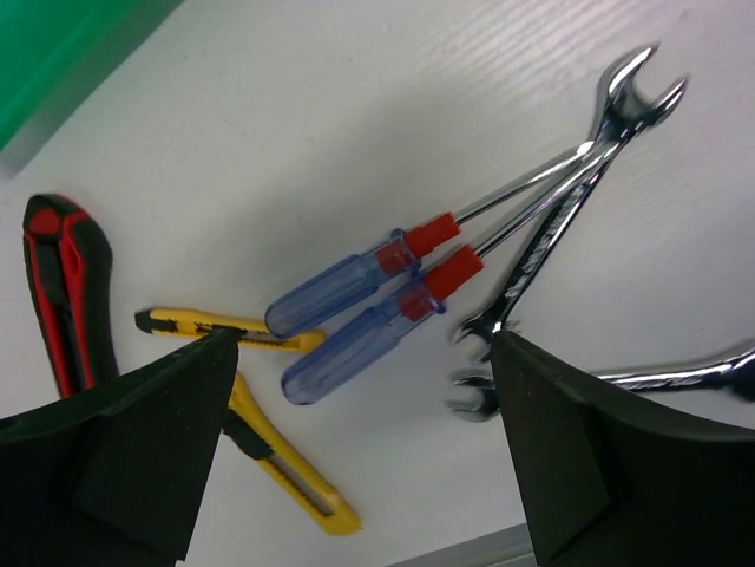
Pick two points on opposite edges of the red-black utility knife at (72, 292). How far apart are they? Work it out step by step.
True size ≈ 3.8 cm
Opposite edges: (32, 298), (108, 287)
Size in the image = √((108 - 32)² + (298 - 287)²) = 77 px
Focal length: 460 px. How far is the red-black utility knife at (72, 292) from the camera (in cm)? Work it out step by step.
Depth = focal length · true size / size in the image = 460 · 3.8 / 77 = 22.7 cm
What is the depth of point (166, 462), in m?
0.101
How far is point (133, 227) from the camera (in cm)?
23.3
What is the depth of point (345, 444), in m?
0.262
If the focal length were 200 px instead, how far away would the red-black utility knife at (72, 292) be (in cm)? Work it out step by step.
Depth = focal length · true size / size in the image = 200 · 3.8 / 77 = 9.9 cm
